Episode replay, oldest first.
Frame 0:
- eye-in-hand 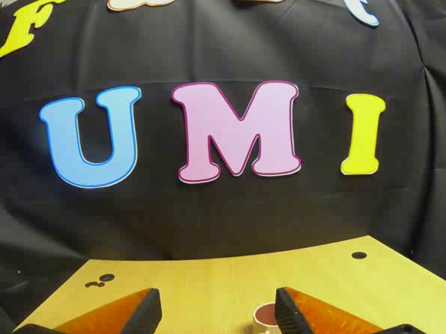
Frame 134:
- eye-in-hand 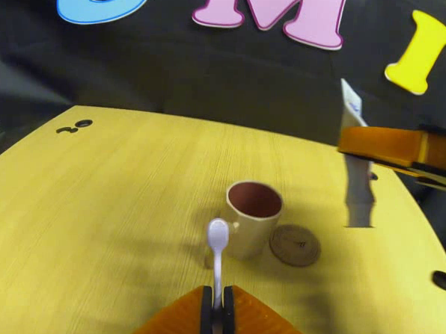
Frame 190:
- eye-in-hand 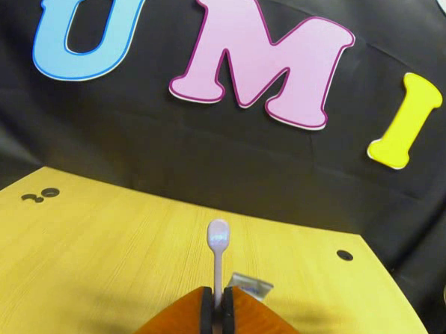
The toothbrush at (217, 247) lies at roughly 142 mm from the camera.
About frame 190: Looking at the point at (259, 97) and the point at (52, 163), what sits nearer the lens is the point at (259, 97).
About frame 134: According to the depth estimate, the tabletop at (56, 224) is 304 mm from the camera.
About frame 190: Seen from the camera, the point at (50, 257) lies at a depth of 325 mm.
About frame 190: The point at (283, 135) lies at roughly 530 mm from the camera.
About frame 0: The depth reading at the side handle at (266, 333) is 299 mm.
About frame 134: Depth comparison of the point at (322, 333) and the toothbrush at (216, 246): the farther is the point at (322, 333).
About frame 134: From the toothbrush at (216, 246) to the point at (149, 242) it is 213 mm.
